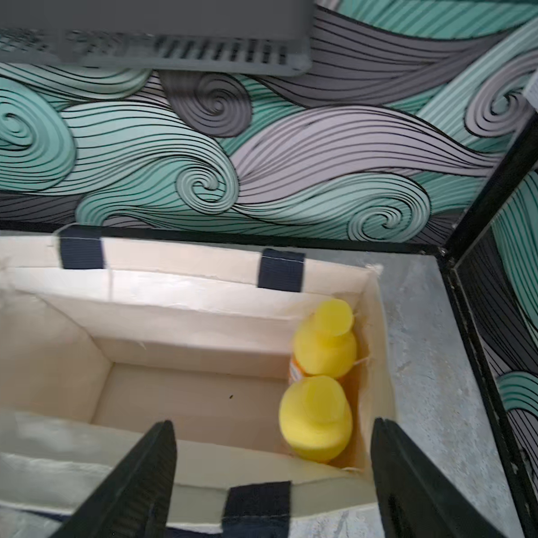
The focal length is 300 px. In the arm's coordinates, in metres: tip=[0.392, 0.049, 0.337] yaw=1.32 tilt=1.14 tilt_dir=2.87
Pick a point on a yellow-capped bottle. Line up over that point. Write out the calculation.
Yellow-capped bottle: pixel (314, 406)
Spot straight below the gripper: (262, 477)
Offset right in the image ≈ 0.034 m
Offset up in the image ≈ 0.039 m
Image right, in the arm's axes = (cos(yaw), sin(yaw)) = (cos(1.32), sin(1.32)) = (0.248, 0.969)
Image up, in the arm's axes = (-sin(yaw), cos(yaw)) = (-0.969, 0.248)
Move = offset right · image right + offset up · image up = 0.034 · (0.248, 0.969) + 0.039 · (-0.969, 0.248) = (-0.029, 0.043) m
Target = tip + move = (0.392, 0.049) + (-0.029, 0.043) = (0.363, 0.092) m
Distance to move = √((-0.029)² + 0.043²) = 0.052 m
Lined up before the move (within 0.02 m)? 0.052 ≥ 0.02, so no
